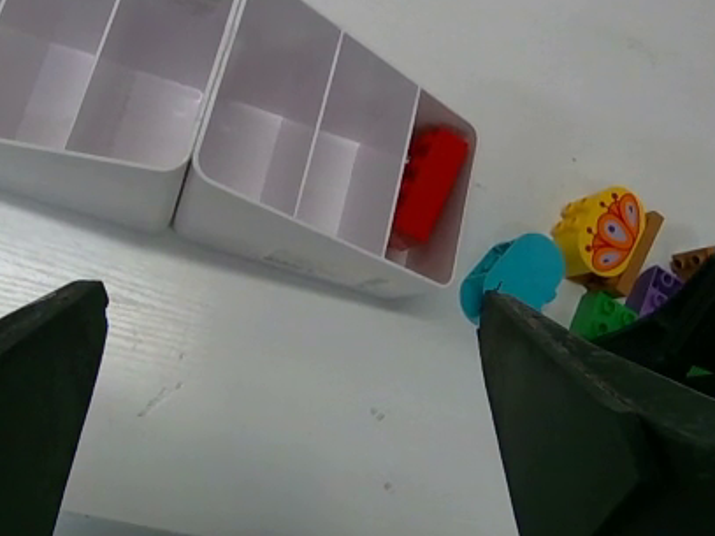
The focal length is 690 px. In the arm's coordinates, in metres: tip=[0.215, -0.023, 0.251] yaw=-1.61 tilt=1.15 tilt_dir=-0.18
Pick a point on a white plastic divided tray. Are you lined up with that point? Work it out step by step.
White plastic divided tray: at (44, 74)
Going straight down, the gripper lands at: (179, 359)
Offset right in the image ≈ -0.084 m
Offset up in the image ≈ 0.153 m
Image right, in the arm's axes = (cos(yaw), sin(yaw)) = (cos(-1.61), sin(-1.61)) = (-0.039, -0.999)
Image up, in the arm's axes = (-sin(yaw), cos(yaw)) = (0.999, -0.039)
Move = offset right × image right + offset up × image up = -0.084 × (-0.039, -0.999) + 0.153 × (0.999, -0.039) = (0.156, 0.078) m
Target = tip + move = (0.215, -0.023) + (0.156, 0.078) = (0.371, 0.055) m
Distance to move = √(0.156² + 0.078²) = 0.174 m
Lined up (within 0.02 m)? 0.174 ≥ 0.02, so no
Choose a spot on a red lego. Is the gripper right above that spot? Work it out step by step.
Red lego: at (440, 150)
Going straight down, the gripper lands at: (179, 359)
Offset right in the image ≈ 0.125 m
Offset up in the image ≈ 0.109 m
Image right, in the arm's axes = (cos(yaw), sin(yaw)) = (cos(-1.61), sin(-1.61)) = (-0.039, -0.999)
Image up, in the arm's axes = (-sin(yaw), cos(yaw)) = (0.999, -0.039)
Move = offset right × image right + offset up × image up = 0.125 × (-0.039, -0.999) + 0.109 × (0.999, -0.039) = (0.104, -0.129) m
Target = tip + move = (0.215, -0.023) + (0.104, -0.129) = (0.319, -0.152) m
Distance to move = √(0.104² + (-0.129)²) = 0.166 m
Lined up (within 0.02 m)? 0.166 ≥ 0.02, so no
